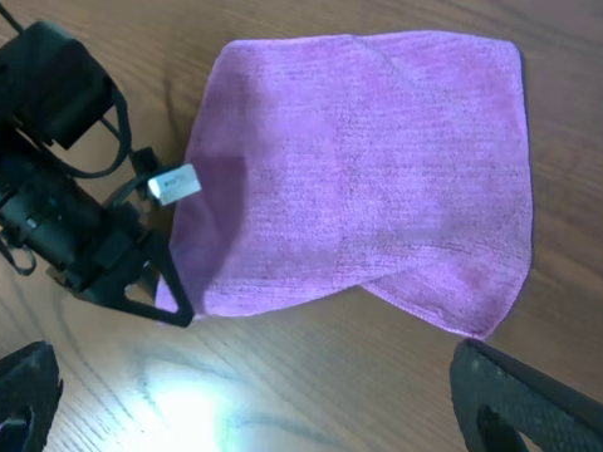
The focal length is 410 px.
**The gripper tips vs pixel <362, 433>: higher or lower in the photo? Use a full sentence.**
The gripper tips are higher in the photo.

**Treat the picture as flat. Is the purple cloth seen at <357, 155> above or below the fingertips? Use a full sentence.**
In the picture, the purple cloth seen at <357, 155> is above the fingertips.

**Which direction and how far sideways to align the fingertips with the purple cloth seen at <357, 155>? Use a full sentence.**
For the fingers to line up with the purple cloth seen at <357, 155>, the hand should shift 0.095 m right.

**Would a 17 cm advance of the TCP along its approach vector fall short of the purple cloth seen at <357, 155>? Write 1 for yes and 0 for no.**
1

